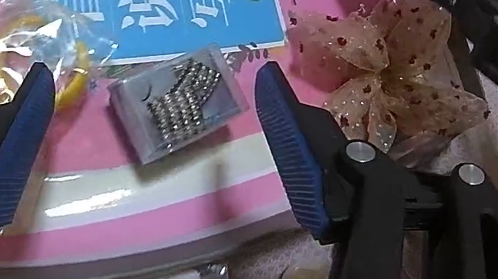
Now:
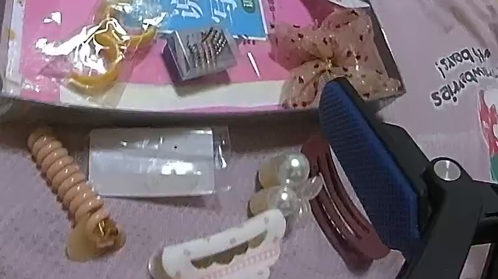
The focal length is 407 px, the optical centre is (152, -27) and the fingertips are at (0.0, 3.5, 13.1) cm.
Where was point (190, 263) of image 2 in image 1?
out of view
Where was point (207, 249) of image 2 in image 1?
out of view
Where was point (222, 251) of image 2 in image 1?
out of view
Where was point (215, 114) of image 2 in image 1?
[205, 233]
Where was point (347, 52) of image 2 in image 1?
[410, 57]
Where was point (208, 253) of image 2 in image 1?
out of view
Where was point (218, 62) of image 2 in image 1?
[206, 117]
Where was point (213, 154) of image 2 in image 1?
out of view
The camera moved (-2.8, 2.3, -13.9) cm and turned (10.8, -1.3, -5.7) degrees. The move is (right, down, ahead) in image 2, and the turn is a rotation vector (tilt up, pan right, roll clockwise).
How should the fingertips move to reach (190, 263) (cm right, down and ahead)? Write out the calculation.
In image 1: out of view, so can't triangulate
Estimated depth ≈ 16.5 cm
Right of the camera ≈ 1.9 cm
Down from the camera ≈ 14.6 cm
Offset = (right, down, depth) - fingertips = (1.9, 14.6, 16.5) - (0.0, 3.5, 13.1) = (1.9, 11.1, 3.4) cm
Is that point where the fingertips would close? no
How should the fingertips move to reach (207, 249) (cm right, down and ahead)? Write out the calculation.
In image 1: out of view, so can't triangulate
Estimated depth ≈ 17.1 cm
Right of the camera ≈ 2.8 cm
Down from the camera ≈ 14.1 cm
Offset = (right, down, depth) - fingertips = (2.8, 14.1, 17.1) - (0.0, 3.5, 13.1) = (2.8, 10.6, 4.0) cm
Is that point where the fingertips would close? no
